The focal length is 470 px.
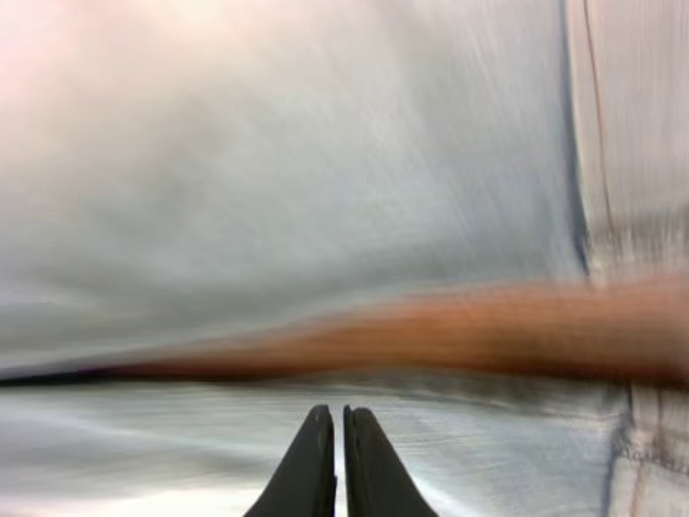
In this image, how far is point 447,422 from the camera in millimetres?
152

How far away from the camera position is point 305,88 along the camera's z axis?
0.144 meters

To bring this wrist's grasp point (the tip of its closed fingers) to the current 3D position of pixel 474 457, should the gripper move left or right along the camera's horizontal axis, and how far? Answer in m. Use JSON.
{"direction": "right", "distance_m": 0.042}

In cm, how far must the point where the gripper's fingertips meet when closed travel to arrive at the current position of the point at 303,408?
6.9

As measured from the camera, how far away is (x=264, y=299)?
6.15 inches

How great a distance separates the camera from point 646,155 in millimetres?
132

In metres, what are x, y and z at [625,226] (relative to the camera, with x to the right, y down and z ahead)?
(0.083, -0.010, 0.135)

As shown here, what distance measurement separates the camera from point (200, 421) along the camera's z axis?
16.7cm

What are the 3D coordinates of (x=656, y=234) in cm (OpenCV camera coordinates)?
(9.1, -0.7, 13.4)

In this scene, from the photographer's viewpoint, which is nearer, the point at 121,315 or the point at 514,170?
the point at 514,170

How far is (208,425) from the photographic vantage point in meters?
0.167

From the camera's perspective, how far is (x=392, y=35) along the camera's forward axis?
0.452 ft

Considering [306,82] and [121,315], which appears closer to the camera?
[306,82]

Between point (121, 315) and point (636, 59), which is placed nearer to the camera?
point (636, 59)

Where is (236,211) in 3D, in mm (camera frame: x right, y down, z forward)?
(-36, -15, 153)

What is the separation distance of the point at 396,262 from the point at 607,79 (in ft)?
0.262

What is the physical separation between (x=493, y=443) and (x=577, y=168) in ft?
0.292

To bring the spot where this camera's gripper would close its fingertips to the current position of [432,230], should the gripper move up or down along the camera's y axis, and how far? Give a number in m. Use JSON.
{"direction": "up", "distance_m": 0.043}

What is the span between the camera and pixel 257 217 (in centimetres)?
15.2

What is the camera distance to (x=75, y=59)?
0.507 feet

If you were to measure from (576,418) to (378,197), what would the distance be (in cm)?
9.2

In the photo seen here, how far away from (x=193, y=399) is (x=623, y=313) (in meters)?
0.145

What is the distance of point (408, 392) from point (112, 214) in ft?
0.384

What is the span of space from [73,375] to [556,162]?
0.596 feet

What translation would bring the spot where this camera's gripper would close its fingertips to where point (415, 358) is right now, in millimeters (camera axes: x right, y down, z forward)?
(22, -2, 56)
